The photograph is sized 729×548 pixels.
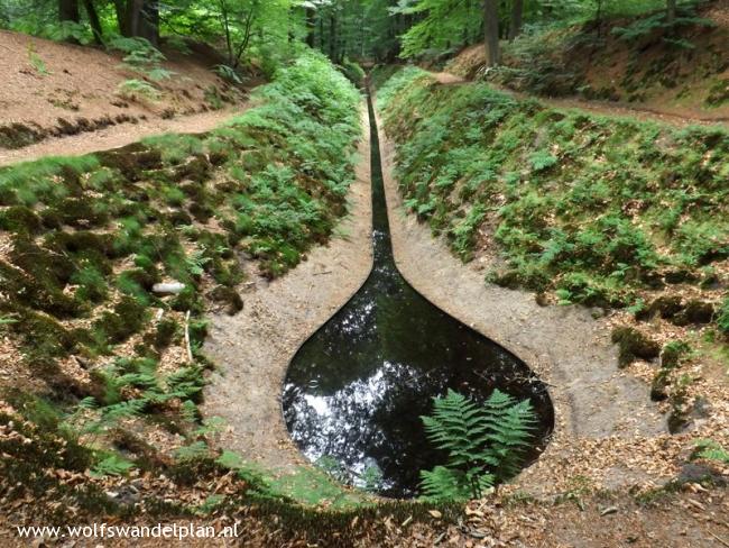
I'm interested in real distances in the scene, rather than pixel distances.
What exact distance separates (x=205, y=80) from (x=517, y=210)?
15.1m

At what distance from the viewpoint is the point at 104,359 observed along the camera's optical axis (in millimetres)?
7648

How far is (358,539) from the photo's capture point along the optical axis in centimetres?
483

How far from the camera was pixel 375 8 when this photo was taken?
47.6 m

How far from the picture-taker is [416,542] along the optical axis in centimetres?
485

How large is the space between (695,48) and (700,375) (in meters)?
11.9

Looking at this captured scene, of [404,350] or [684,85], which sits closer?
[404,350]

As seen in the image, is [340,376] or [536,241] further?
[536,241]

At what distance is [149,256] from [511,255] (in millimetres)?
8991

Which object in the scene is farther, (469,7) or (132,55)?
(469,7)

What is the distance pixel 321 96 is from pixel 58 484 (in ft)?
81.5

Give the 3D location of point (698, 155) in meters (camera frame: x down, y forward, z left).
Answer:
(-2.74, 10.94, -7.72)

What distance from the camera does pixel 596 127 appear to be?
1388cm

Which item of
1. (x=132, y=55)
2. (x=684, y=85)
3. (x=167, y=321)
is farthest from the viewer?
(x=132, y=55)

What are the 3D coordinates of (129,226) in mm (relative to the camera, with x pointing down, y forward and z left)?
(-1074, 10656, 5295)

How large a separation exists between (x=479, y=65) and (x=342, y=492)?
24.1 meters

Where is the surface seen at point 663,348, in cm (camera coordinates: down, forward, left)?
(135, 854, -540)

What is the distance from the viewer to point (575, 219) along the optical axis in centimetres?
1230

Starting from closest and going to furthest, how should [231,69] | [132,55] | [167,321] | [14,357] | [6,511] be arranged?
[6,511]
[14,357]
[167,321]
[132,55]
[231,69]

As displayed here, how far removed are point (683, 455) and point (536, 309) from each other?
501 centimetres

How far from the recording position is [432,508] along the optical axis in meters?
5.32

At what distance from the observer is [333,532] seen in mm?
4832

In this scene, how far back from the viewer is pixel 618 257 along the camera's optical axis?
35.1 ft
